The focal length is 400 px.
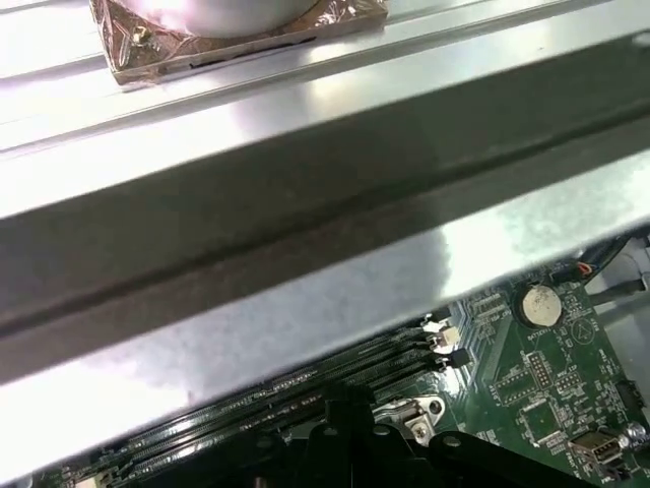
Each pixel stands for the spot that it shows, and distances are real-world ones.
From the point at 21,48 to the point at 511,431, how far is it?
0.318m

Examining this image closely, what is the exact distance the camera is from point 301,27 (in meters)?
0.226

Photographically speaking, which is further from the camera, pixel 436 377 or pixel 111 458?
pixel 436 377

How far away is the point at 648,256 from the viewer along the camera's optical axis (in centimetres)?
22.9

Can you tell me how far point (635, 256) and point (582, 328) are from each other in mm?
69

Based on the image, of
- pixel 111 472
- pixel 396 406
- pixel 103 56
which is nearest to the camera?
pixel 111 472

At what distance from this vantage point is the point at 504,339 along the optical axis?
192mm

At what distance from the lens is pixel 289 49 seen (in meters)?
0.232

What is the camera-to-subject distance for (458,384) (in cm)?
18.5

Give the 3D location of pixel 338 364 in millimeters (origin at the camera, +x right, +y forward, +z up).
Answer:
(6, 179, -51)

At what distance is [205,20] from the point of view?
0.208m

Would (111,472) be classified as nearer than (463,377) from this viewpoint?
Yes

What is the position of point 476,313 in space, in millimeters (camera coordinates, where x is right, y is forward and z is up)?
(73, 193, -31)

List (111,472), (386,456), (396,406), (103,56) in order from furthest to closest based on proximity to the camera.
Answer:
(103,56) > (396,406) > (111,472) > (386,456)

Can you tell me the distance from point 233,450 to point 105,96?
20.0cm

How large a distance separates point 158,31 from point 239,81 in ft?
0.161

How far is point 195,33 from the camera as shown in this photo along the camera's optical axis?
216 mm

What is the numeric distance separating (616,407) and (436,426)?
92 millimetres

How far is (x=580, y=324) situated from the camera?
0.651ft

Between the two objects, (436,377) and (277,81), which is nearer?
(436,377)

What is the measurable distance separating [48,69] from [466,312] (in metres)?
0.253

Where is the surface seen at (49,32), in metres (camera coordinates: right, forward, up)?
(-0.152, 0.219, 0.119)

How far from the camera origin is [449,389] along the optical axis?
184 mm
